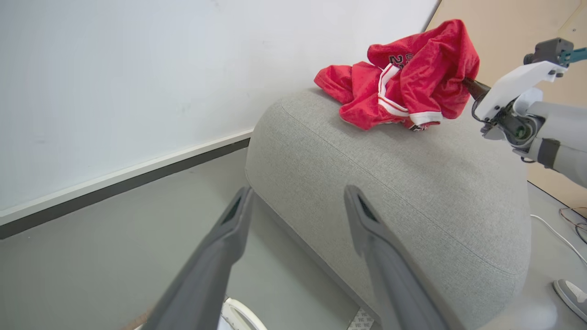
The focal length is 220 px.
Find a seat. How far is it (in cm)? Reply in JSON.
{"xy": [390, 174], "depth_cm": 37.0}
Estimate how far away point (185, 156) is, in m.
0.652
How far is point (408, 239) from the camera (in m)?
0.343
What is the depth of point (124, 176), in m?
0.549
